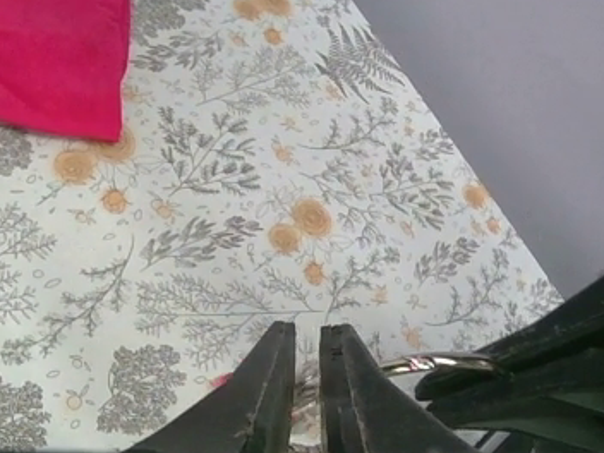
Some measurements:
The depth at the point at (457, 242) is 679 mm.
The point at (347, 64) appears at a camera distance of 728 mm.
A straight line from the point at (347, 64) to the point at (457, 242) would be 226 mm long.
Of the two, the point at (567, 54) and the point at (131, 179), the farther is the point at (567, 54).
